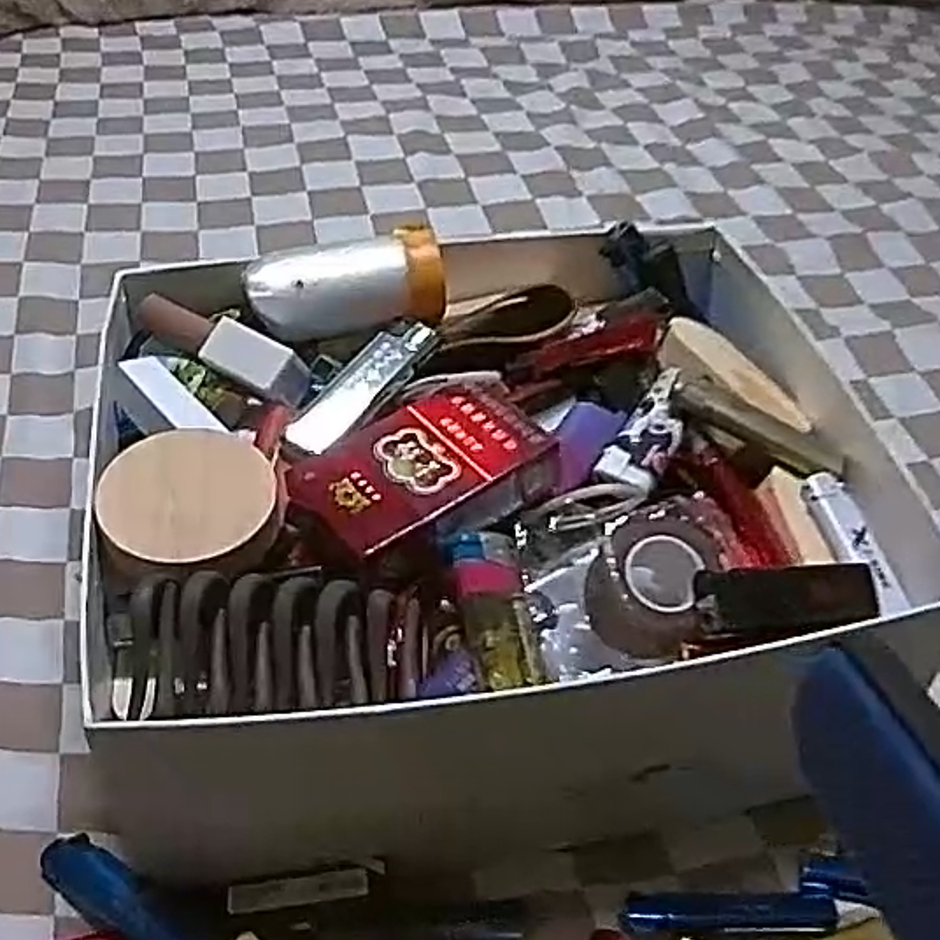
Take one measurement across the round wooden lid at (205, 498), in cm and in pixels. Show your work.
Actual size: about 6.7 cm
Edges: (93, 502), (280, 496)
Size in the image = sqrt((280 - 93)^2 + (502 - 496)^2) = 187 px
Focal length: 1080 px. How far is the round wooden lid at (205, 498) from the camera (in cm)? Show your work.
Distance from the camera = focal length * actual size / size in the image = 1080 * 6.7 / 187 = 38.7 cm
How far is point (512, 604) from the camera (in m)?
0.355
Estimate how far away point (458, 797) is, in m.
0.332
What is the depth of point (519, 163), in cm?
79.2
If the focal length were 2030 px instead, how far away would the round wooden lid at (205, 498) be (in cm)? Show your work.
Distance from the camera = focal length * actual size / size in the image = 2030 * 6.7 / 187 = 72.7 cm
